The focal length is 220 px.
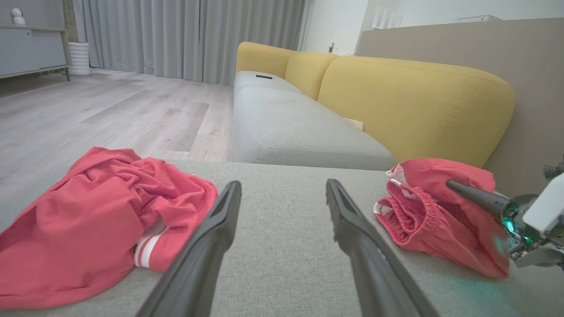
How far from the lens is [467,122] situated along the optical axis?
2.242 feet

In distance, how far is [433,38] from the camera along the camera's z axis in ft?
3.574

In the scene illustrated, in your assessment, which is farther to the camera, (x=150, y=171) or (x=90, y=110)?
(x=90, y=110)

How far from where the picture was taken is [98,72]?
2716mm

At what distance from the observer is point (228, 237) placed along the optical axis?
3.21 inches

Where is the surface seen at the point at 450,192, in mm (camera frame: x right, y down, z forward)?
(220, 31, 275)

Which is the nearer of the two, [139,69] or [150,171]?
[150,171]

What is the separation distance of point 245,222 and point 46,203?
19.6 centimetres

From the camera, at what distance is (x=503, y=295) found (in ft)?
0.830

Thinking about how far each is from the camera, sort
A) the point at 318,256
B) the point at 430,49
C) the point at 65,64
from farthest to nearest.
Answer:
1. the point at 65,64
2. the point at 430,49
3. the point at 318,256

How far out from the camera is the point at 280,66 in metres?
2.672

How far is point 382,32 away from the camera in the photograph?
4.889 feet

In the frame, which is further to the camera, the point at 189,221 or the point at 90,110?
the point at 90,110

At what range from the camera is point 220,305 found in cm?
19.1

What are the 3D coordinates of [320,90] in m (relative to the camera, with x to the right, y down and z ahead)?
(0.295, -0.592, 1.646)

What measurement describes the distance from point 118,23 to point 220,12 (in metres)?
1.389

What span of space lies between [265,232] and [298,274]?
0.067 m

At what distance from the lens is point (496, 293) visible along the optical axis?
0.253 meters

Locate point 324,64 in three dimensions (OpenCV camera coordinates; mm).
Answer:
(322, -792, 1641)

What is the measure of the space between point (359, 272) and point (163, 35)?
3.890 m

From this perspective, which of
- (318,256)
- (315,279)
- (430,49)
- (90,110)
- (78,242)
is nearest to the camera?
(78,242)

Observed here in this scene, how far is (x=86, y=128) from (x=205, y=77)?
2.405 m

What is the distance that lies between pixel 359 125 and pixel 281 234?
37.29 inches
